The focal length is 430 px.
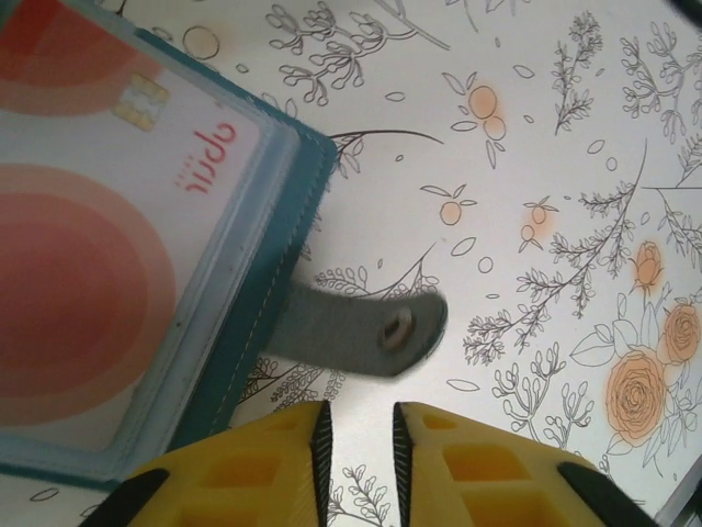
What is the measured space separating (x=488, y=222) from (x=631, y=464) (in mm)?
125

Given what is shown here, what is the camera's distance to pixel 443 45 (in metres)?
0.14

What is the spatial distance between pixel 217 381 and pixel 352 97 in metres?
0.09

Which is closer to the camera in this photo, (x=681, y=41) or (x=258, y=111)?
(x=258, y=111)

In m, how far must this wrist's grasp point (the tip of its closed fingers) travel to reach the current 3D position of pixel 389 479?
0.05

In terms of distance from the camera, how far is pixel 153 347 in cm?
10.7

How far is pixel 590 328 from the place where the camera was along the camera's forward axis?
0.558 ft

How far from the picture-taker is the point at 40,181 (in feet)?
0.32

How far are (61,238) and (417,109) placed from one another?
10.7 cm

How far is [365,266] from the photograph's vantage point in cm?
13.1

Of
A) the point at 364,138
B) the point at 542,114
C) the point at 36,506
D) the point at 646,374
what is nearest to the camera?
the point at 36,506

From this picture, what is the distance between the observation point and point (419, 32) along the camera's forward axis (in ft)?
0.46

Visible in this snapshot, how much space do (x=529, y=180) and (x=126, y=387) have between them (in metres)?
0.15

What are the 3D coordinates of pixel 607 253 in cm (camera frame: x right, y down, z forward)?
(10.4, -0.5, 17.5)

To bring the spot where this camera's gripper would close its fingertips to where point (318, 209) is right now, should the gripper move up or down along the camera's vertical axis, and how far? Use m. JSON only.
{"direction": "up", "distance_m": 0.050}

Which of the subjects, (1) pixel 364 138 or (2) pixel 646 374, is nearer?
(1) pixel 364 138

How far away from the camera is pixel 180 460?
0.07 m

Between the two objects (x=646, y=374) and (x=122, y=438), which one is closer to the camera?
(x=122, y=438)

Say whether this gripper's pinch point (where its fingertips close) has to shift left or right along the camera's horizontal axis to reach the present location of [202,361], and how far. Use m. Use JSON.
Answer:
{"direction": "left", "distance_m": 0.042}

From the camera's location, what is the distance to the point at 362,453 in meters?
0.13

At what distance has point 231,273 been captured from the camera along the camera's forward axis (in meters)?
0.12

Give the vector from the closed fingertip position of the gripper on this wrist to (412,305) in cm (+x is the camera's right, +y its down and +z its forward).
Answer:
(1.6, -2.1, 3.9)

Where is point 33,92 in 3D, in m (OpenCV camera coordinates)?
(-0.074, -0.039, 0.097)

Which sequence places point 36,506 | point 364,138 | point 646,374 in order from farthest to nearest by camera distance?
point 646,374 > point 364,138 > point 36,506

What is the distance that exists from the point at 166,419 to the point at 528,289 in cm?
12.6

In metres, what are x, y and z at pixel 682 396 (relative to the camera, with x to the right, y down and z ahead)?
(0.150, 0.061, 0.194)

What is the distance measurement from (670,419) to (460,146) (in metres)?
0.16
